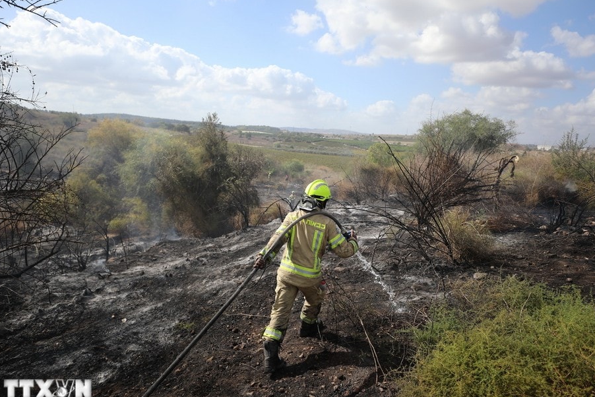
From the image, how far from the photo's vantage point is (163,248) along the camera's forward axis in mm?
10877

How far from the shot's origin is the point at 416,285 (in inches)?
205

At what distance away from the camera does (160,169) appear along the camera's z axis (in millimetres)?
14942

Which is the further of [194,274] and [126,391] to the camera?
[194,274]

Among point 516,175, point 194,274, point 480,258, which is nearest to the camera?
point 480,258

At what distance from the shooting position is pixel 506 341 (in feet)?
8.02

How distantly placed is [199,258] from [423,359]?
6.91 metres

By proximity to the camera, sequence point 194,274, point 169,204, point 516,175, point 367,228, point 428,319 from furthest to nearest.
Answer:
point 169,204, point 516,175, point 367,228, point 194,274, point 428,319

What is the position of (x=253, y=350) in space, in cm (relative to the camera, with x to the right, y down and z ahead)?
(-55, 191, 392)

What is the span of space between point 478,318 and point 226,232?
13279mm

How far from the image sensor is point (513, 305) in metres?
3.56

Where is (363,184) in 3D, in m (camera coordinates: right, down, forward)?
(3.86, -0.82, 18.91)

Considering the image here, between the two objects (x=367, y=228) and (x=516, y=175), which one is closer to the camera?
(x=367, y=228)

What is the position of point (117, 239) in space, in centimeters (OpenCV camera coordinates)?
(-867, 196, 1498)

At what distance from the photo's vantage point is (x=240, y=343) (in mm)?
4117

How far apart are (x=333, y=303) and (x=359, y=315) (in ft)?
1.26

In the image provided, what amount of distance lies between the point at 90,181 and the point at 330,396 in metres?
17.3

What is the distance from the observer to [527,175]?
12737 millimetres

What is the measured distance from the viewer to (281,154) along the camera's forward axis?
185ft

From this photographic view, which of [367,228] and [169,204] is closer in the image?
[367,228]

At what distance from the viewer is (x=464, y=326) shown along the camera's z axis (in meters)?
3.25

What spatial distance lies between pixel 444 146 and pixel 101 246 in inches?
514

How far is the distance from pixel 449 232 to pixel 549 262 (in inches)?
67.6
